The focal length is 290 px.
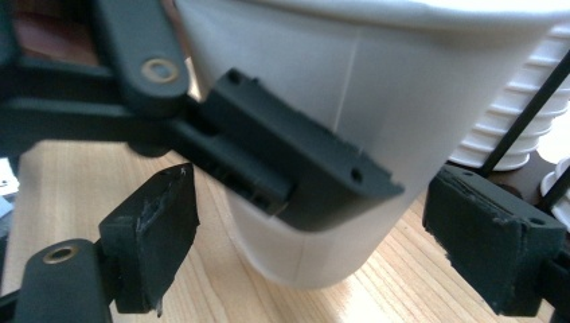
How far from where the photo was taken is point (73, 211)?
6.98 inches

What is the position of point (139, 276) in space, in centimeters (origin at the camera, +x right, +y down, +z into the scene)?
(-3.7, 3.0, 7.5)

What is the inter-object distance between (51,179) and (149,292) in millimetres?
173

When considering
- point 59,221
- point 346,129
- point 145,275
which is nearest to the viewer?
point 346,129

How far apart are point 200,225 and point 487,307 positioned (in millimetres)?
158

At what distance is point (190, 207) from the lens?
0.102 meters

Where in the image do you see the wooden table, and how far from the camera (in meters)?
[73, 182], 0.196 meters

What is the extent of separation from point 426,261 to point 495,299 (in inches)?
3.42

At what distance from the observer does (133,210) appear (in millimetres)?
78

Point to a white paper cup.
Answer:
[377, 101]

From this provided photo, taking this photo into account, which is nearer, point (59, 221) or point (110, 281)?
point (110, 281)

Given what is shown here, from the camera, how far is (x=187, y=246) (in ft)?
0.326

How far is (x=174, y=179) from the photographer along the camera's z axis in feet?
0.315

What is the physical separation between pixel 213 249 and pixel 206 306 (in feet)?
0.101

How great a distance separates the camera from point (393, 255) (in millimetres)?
165

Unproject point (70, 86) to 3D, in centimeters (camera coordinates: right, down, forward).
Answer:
(-2.6, -0.9, 3.6)

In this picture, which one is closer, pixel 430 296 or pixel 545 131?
pixel 430 296

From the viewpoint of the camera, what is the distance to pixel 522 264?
0.074 metres

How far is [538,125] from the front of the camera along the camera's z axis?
0.179 meters
